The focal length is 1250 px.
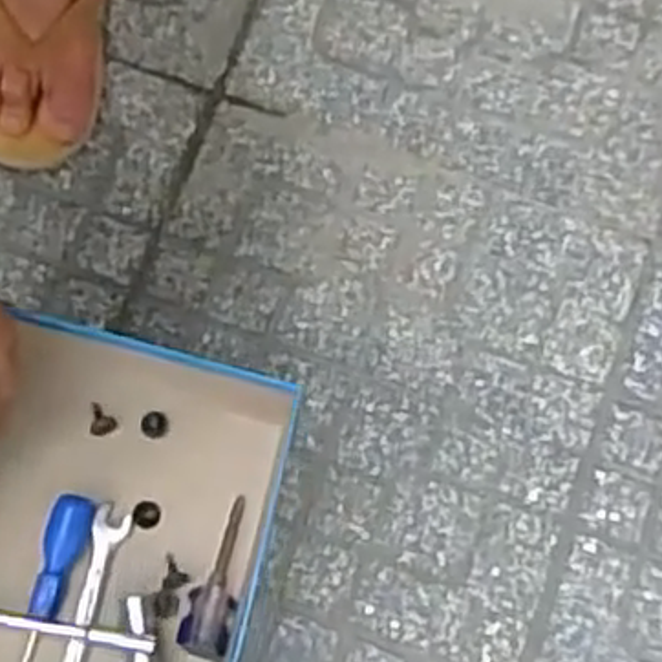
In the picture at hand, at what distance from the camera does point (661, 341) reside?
802 mm

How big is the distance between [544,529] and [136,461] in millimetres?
250

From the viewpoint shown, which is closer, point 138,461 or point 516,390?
point 138,461

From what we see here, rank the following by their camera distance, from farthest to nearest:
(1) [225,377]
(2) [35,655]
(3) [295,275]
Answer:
(3) [295,275] → (1) [225,377] → (2) [35,655]

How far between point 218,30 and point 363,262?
0.618 feet

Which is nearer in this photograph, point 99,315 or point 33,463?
point 33,463

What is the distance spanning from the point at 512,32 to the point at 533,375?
23.8 centimetres

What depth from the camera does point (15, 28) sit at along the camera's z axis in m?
0.78

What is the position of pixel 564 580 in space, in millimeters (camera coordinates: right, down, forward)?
(138, 149, 751)

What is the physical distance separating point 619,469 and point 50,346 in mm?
350

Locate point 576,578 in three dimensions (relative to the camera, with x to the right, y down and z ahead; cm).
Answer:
(14.6, 14.8, 75.1)

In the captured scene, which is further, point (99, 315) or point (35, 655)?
point (99, 315)

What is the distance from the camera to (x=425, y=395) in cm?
78.3

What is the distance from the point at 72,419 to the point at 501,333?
0.908ft

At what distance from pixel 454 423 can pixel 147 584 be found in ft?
0.72

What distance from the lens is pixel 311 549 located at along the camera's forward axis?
747 mm

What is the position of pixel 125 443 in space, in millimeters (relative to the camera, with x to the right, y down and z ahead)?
(-116, 63, 697)

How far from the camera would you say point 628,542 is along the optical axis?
0.76m

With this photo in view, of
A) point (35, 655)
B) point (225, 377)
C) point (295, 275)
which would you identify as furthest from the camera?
point (295, 275)

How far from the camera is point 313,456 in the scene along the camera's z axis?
763 millimetres

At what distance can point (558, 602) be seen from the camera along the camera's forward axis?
746 millimetres

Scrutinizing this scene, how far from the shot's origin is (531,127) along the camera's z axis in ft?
2.76

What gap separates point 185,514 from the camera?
691mm
